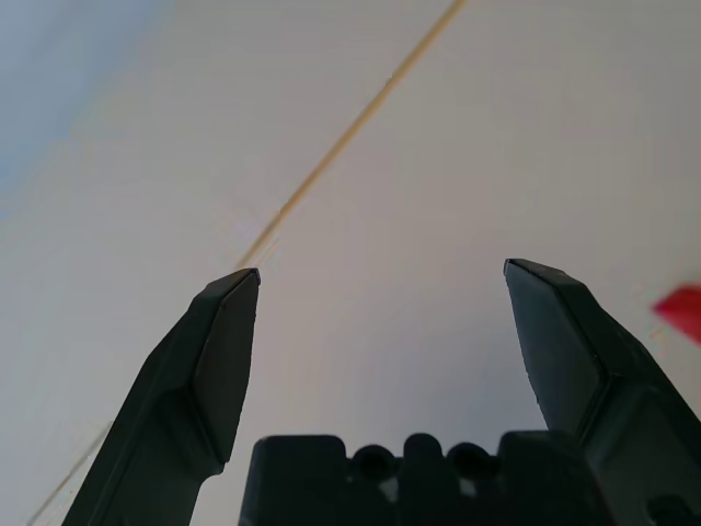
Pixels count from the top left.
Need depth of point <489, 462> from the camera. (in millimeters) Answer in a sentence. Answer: Point <489, 462> lies at roughly 61 mm from the camera.
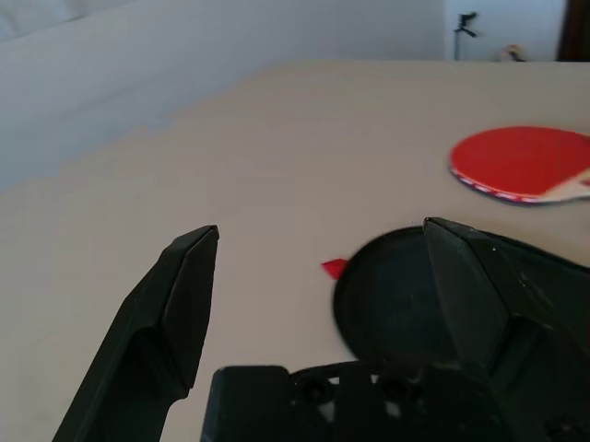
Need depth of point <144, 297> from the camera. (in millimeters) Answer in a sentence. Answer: Point <144, 297> lies at roughly 82 mm from the camera.
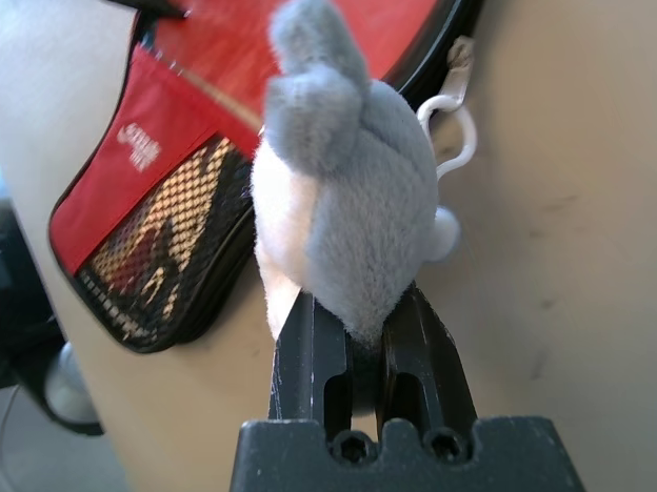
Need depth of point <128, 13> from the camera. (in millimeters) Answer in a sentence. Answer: Point <128, 13> lies at roughly 257 mm from the camera.
